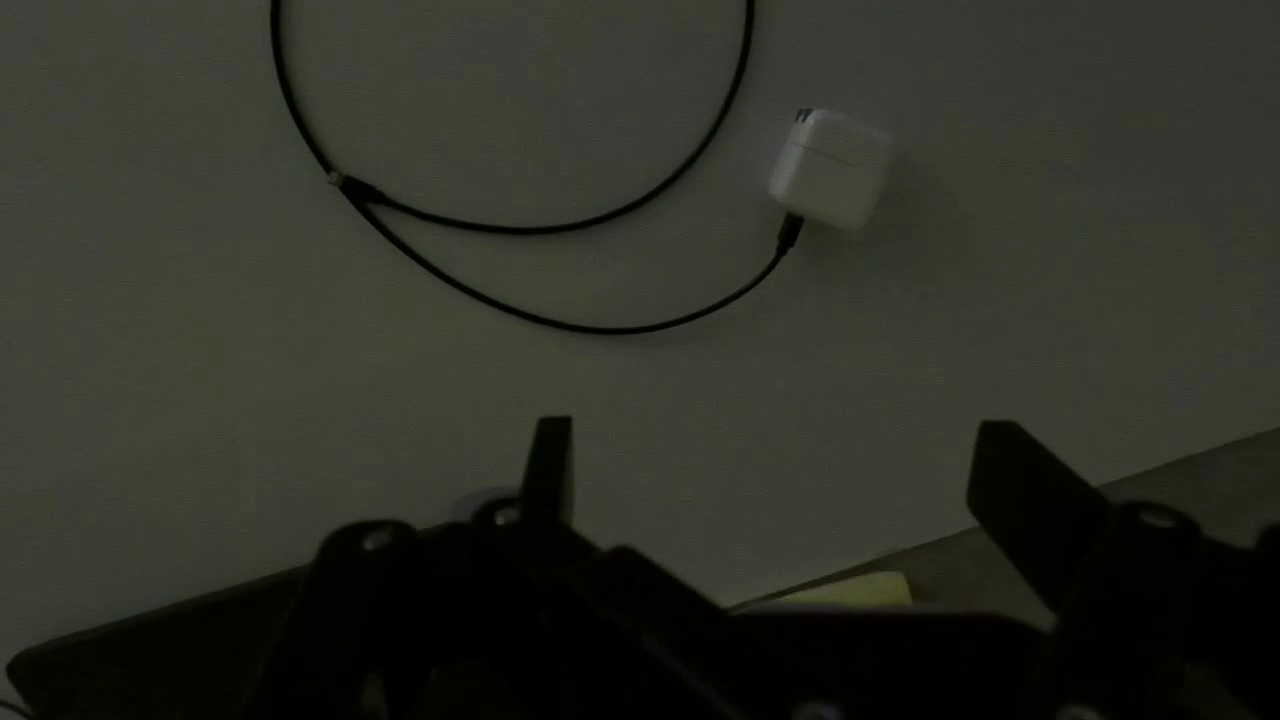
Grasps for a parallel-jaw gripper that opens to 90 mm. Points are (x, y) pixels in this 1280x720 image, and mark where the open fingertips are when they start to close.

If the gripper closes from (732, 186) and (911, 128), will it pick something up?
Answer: Yes

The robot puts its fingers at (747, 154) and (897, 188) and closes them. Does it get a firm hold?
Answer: Yes

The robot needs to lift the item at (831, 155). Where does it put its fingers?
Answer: [[759, 142], [888, 193]]

